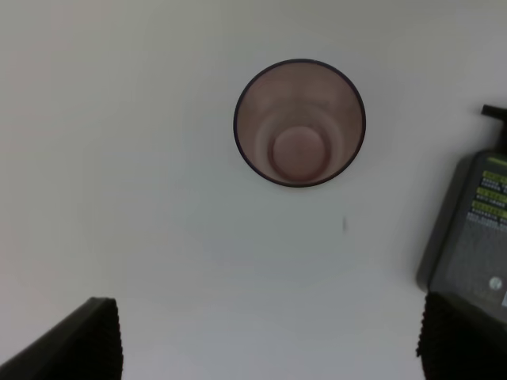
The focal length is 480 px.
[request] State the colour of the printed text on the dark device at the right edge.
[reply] Yellow-green
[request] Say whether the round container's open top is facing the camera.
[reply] Yes, its open top faces the camera.
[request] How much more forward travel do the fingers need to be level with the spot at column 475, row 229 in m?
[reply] about 0.166 metres
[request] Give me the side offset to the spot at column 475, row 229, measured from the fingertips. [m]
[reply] 0.133 metres right
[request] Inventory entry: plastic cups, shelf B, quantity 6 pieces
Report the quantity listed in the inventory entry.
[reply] 6 pieces
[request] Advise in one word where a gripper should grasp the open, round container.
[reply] Rim
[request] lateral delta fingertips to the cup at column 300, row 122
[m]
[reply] 0.029 metres right
